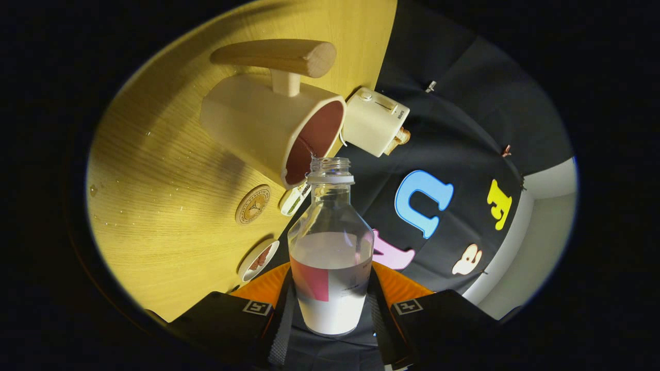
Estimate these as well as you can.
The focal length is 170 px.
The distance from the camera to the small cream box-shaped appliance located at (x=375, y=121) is 39 cm.
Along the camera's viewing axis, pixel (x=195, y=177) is 13 cm out.
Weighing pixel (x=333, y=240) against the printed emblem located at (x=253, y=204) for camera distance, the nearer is pixel (x=333, y=240).
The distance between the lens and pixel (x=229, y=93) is 8 cm.
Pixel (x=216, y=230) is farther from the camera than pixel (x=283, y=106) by 13 cm.
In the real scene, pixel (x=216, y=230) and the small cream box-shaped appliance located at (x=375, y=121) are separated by 43 cm, point to point.
